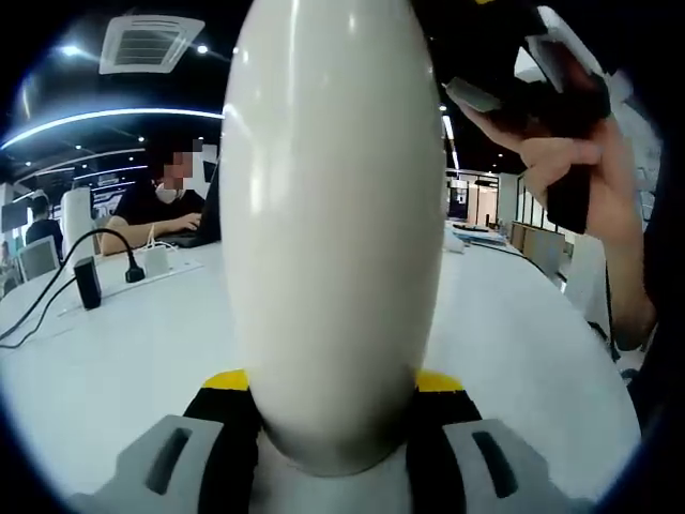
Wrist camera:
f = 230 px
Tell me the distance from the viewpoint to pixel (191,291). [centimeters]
21.4 centimeters
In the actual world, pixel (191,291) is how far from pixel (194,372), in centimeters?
14.8 centimeters
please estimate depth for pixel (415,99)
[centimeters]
4.0 centimeters
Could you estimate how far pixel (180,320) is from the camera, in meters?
0.153 meters
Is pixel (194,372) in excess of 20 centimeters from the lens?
Nope
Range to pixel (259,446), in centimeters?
6.9 centimeters
